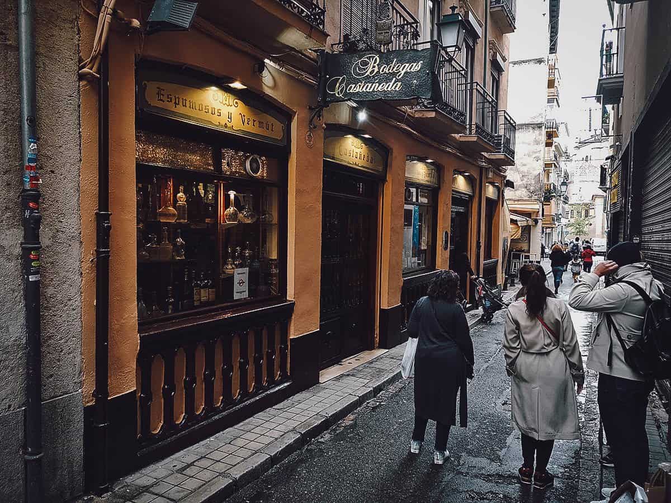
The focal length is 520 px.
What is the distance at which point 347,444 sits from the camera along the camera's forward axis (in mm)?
5609

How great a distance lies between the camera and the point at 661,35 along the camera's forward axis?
6.92 meters

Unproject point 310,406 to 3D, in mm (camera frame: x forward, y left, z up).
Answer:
(6465, 311, -1934)

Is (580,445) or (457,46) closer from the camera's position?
(580,445)

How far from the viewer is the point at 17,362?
368 centimetres

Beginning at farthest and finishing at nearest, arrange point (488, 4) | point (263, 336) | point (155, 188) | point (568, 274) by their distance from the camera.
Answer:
point (568, 274)
point (488, 4)
point (263, 336)
point (155, 188)

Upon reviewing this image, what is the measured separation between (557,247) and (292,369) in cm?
1496

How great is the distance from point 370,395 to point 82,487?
394cm

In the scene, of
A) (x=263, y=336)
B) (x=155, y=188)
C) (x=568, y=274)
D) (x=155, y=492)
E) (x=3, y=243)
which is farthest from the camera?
(x=568, y=274)

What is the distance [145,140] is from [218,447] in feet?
10.2

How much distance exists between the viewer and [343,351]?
347 inches

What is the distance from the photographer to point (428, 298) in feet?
16.8

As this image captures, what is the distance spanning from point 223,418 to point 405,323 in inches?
222

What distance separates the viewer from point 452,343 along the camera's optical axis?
498cm

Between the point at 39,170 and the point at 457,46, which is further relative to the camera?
the point at 457,46

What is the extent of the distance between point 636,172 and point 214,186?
8.21 meters

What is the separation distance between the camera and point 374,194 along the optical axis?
9461 millimetres

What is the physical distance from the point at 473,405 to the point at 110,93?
18.6 feet

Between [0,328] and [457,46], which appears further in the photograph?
[457,46]

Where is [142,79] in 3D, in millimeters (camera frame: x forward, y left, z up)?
(4723, 1765, 1571)

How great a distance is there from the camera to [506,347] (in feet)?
15.1

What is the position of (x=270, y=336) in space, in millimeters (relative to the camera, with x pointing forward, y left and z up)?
(6461, 814, -1066)

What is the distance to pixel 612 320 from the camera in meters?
4.18
